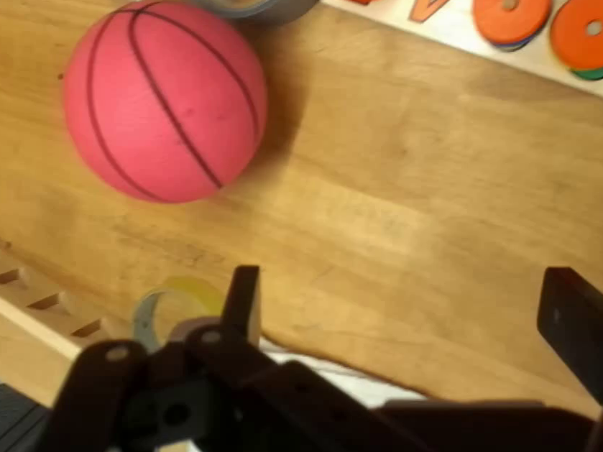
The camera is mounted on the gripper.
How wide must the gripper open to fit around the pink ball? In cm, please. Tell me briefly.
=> Just about 11.1cm.
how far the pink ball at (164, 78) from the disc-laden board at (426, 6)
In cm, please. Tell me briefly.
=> Around 15.2cm.
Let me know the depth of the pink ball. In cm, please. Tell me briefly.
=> 27.0cm from the camera.
